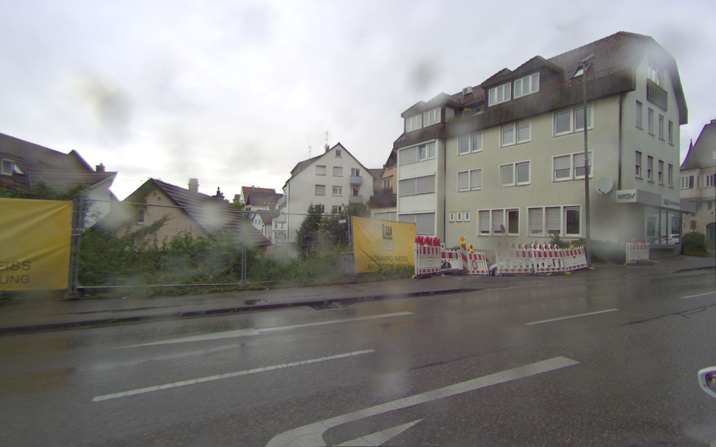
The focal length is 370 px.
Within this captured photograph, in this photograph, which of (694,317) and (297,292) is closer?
(694,317)

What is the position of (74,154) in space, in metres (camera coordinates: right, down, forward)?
(-27.97, -6.73, 35.92)

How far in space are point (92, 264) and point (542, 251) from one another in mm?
15842

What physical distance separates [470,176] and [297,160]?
104 ft

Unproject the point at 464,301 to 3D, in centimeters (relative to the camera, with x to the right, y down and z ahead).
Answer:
(419, 295, 1485)

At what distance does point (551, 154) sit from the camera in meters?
23.1

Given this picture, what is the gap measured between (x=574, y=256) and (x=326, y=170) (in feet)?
130

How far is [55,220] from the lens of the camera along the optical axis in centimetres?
755

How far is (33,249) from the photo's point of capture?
734 centimetres

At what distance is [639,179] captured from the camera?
2156 cm

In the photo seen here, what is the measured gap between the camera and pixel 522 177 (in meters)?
29.6

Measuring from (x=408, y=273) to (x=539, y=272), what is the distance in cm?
680

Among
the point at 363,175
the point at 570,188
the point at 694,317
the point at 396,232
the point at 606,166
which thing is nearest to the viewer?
the point at 694,317

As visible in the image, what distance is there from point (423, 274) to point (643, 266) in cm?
1183

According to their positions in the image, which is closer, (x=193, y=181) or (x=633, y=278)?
(x=633, y=278)

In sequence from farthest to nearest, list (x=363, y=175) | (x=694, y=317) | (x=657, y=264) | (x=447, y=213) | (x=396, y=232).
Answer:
(x=363, y=175) > (x=447, y=213) > (x=657, y=264) > (x=396, y=232) > (x=694, y=317)

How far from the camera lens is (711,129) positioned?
4742cm

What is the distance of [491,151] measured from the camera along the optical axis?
2656 cm

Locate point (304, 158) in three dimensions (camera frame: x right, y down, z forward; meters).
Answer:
(-8.30, -9.56, 53.85)

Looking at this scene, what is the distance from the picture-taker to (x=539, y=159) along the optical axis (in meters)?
23.7

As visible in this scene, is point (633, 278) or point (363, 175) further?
point (363, 175)

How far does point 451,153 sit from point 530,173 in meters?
6.99

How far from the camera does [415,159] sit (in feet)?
106
